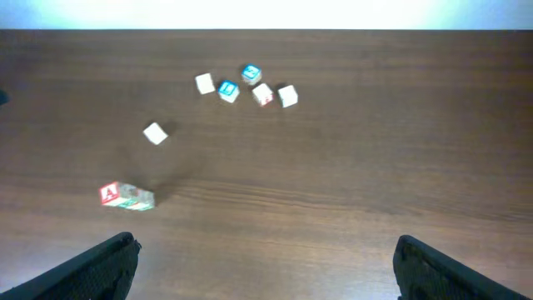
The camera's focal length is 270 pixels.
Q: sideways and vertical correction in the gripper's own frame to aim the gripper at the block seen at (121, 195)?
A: Left: 23.6 centimetres, then down: 18.0 centimetres
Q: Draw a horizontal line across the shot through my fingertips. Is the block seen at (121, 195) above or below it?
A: Above
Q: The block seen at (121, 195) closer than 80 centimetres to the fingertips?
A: Yes
